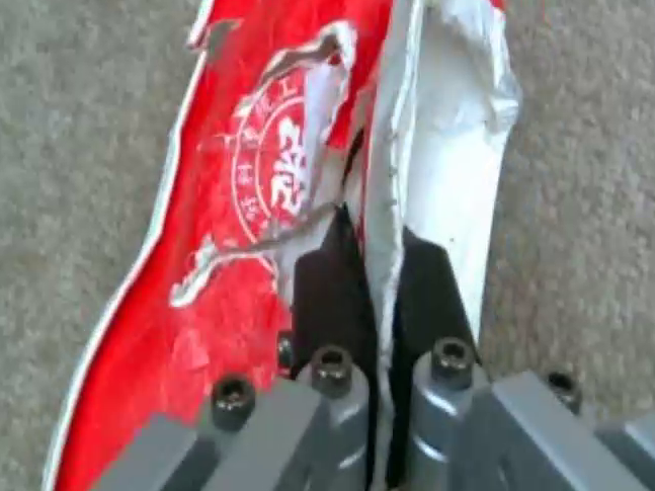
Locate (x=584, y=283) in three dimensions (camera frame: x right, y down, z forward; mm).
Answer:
(69, 8, 133)

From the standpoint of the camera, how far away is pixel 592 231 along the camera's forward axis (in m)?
0.137

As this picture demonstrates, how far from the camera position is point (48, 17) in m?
0.157

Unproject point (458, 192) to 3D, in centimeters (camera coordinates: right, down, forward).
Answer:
(3.6, -1.1, 13.8)

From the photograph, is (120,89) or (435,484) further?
(120,89)

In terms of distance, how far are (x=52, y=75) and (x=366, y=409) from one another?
0.129 metres

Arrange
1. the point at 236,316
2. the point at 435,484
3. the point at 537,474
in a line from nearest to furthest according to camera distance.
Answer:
the point at 537,474 → the point at 435,484 → the point at 236,316

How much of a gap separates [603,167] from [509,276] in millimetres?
37

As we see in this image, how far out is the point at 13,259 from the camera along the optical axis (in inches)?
5.45

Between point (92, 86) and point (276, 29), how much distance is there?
0.199 ft

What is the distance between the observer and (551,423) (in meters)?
0.075

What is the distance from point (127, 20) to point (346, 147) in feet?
0.268

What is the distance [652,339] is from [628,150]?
1.60 inches

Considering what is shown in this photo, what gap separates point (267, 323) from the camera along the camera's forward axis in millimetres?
123

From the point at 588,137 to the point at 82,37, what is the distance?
157 mm

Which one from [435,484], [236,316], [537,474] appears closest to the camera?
[537,474]

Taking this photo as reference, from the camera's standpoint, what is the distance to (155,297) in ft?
0.429

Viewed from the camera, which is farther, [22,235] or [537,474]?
[22,235]

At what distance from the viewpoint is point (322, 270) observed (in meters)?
0.113

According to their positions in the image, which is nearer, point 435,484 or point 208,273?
point 435,484

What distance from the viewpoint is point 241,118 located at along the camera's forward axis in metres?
0.135

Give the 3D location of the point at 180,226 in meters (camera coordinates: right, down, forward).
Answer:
(-0.041, -0.004, 0.135)

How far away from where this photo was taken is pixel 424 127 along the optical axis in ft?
0.452
